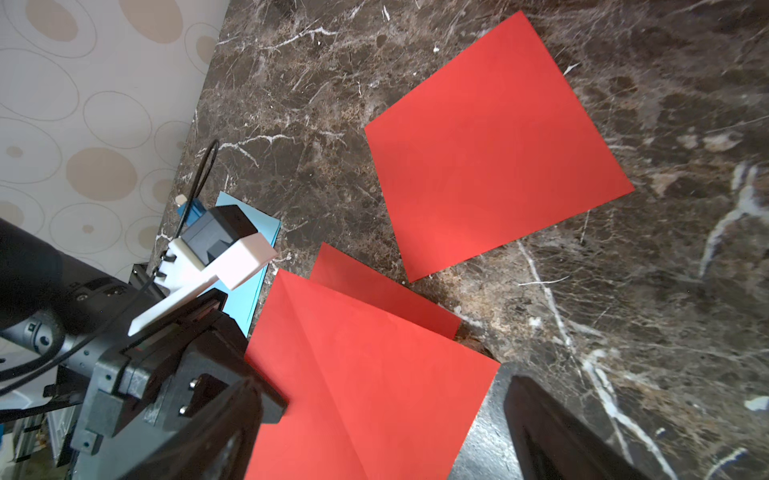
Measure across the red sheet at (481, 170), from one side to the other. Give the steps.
Real span ≈ 18.9 cm
Edges: (425, 80), (523, 236)
Apparent span = sqrt((523 - 425)^2 + (236 - 80)^2) = 184 px
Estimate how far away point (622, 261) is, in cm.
19.2
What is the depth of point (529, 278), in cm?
22.1
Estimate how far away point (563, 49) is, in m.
0.233
